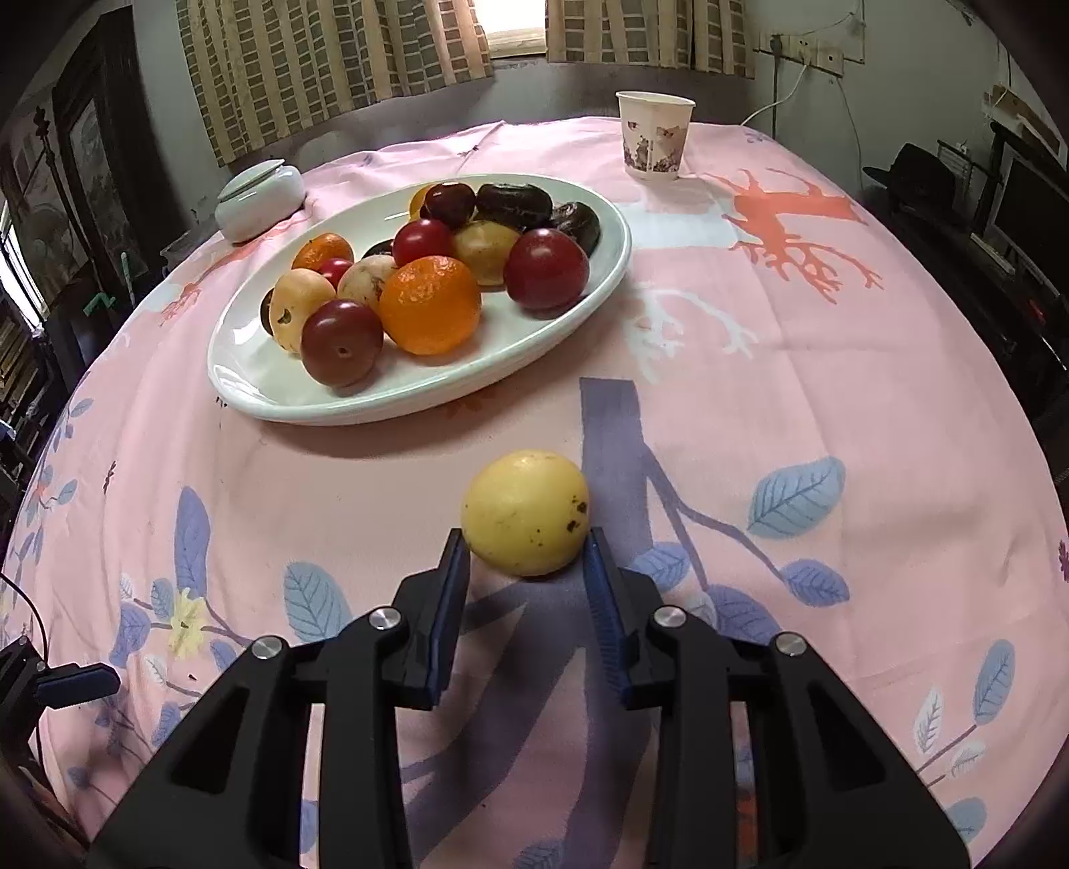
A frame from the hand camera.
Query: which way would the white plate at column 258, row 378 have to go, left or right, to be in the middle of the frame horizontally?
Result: right
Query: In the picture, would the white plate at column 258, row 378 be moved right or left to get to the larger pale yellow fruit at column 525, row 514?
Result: right
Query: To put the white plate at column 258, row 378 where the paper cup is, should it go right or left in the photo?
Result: right
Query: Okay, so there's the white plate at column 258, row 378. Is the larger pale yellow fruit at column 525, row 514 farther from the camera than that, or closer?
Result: closer
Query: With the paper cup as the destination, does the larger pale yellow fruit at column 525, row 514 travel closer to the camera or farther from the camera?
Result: farther
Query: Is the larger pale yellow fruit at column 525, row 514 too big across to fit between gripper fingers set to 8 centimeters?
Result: no
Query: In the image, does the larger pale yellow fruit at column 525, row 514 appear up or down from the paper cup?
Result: down
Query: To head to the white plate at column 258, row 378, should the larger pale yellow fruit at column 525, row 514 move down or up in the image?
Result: up
